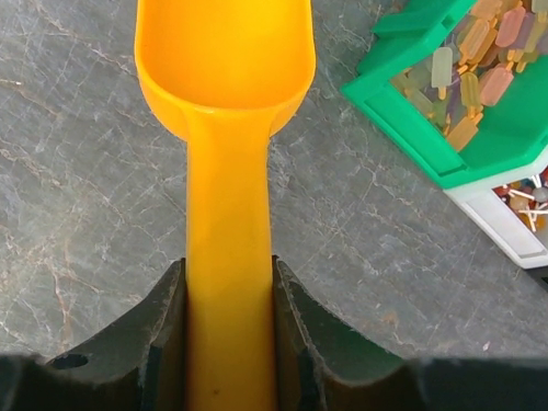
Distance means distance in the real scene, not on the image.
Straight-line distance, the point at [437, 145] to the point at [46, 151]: 10.5 in.
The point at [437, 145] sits 13.6 in from the camera.
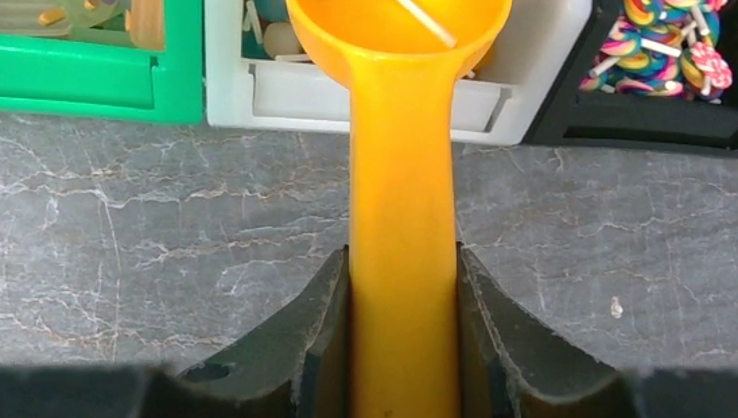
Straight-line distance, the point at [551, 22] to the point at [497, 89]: 1.3 in.
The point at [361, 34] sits 6.1 in from the camera.
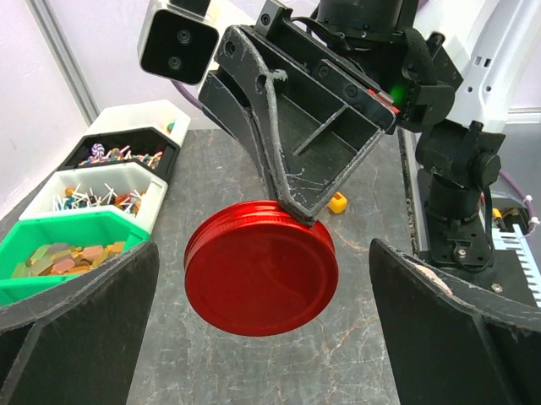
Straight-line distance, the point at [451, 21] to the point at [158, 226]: 18.6 in.
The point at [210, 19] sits 8.8 in from the camera.
